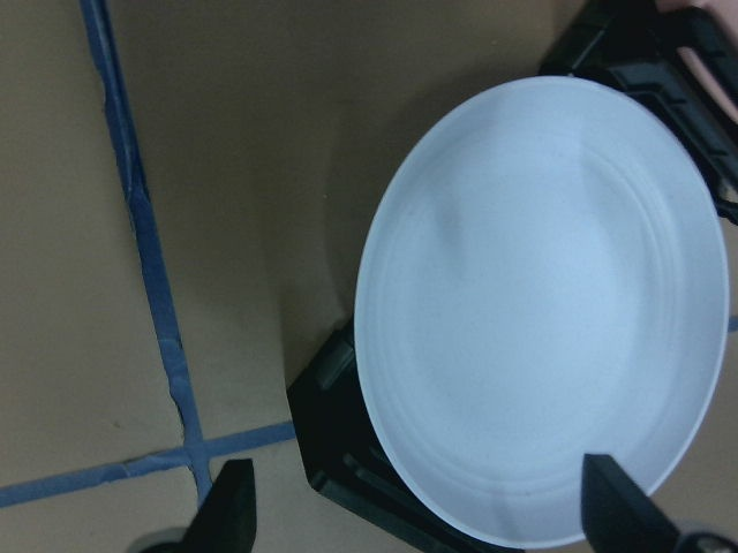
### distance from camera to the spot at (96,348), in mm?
234 millimeters

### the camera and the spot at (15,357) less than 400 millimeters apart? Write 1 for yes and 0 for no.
1

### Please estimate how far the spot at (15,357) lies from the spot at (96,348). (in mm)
31 millimeters

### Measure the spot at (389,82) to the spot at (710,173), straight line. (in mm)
157 millimeters

